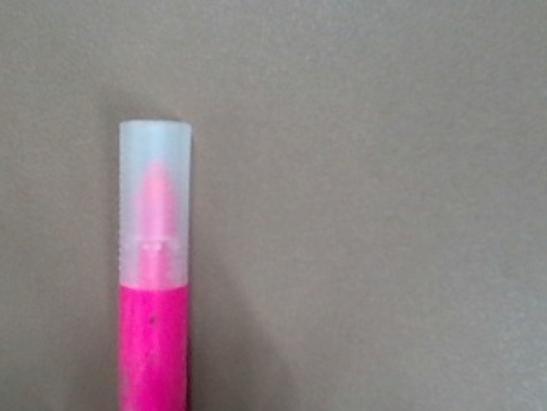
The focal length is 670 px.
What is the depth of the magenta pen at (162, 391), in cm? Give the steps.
Real size ≈ 1.5 cm
Edges: (118, 391), (187, 392)
Size in the image = √((187 - 118)² + (392 - 391)²) = 69 px
Depth = focal length · real size / size in the image = 670 · 1.5 / 69 = 14.6 cm
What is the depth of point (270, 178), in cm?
15.1
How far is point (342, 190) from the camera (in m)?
0.151
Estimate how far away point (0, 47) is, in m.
0.151
